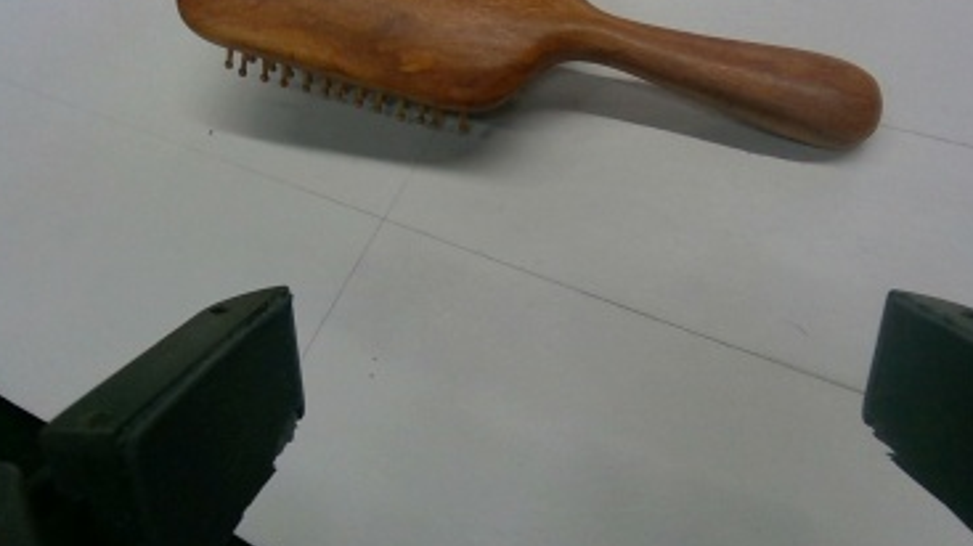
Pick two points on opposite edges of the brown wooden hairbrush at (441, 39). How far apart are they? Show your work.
Actual size: about 21.8 cm
Edges: (189, 24), (843, 63)
Apparent size = sqrt((843 - 189)^2 + (63 - 24)^2) = 655 px
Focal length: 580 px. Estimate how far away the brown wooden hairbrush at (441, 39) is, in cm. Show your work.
Depth = focal length * actual size / apparent size = 580 * 21.8 / 655 = 19.3 cm
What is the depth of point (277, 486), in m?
0.17
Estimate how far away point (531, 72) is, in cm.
18.9
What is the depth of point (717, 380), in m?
0.17
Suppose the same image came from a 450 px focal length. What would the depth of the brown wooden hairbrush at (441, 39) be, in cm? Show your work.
Depth = focal length * actual size / apparent size = 450 * 21.8 / 655 = 15.0 cm
